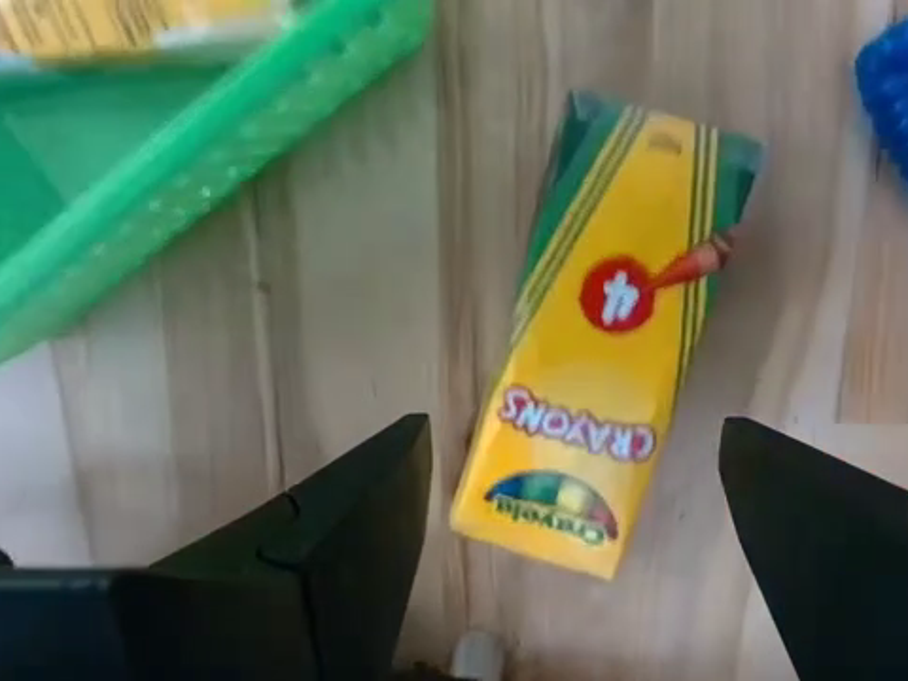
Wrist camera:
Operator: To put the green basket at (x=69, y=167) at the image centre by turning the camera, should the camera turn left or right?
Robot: left
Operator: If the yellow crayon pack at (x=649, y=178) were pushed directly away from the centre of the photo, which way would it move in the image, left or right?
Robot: right
